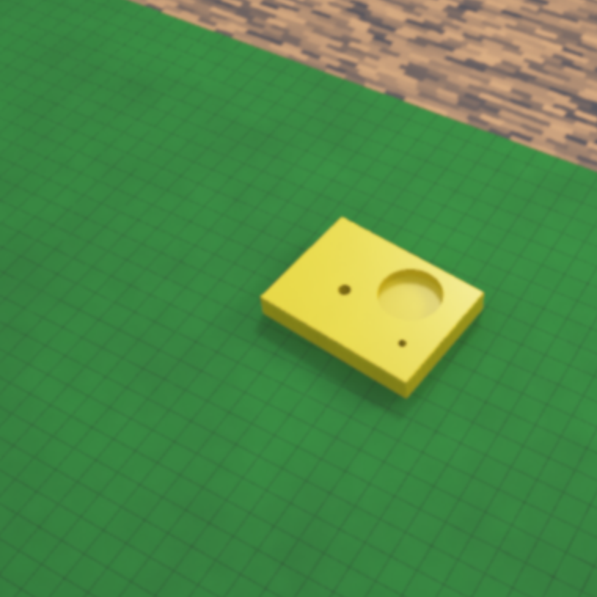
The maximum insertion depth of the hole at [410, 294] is 0.6 centimeters.
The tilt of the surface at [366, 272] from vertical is 90 degrees.
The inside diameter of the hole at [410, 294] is 3.4 centimeters.
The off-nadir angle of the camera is 39 degrees.
